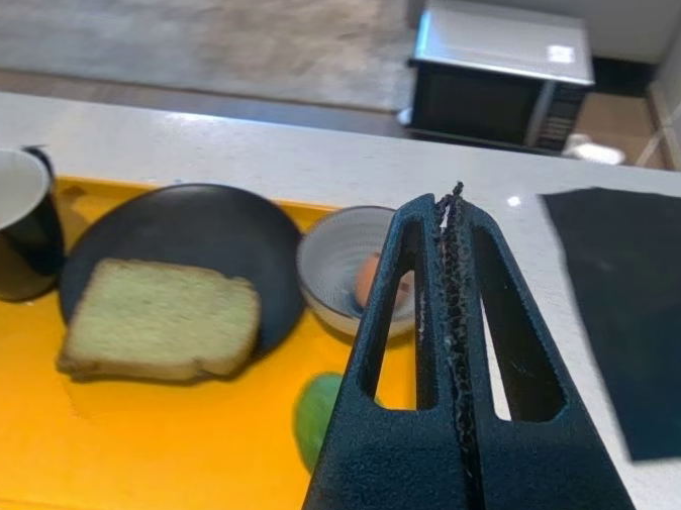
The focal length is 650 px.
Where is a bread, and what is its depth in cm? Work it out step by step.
Position in the image: (166, 321)
Edges: (72, 319), (259, 323)
Apparent span = sqrt((259 - 72)**2 + (323 - 319)**2) = 187 px
Actual span ~ 13.6 cm
Distance = focal length * actual span / apparent span = 650 * 13.6 / 187 = 47.3 cm
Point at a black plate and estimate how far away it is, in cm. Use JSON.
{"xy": [201, 225], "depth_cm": 57.4}
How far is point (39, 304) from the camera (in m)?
0.523
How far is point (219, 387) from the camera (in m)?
0.490
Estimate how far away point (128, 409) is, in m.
0.473
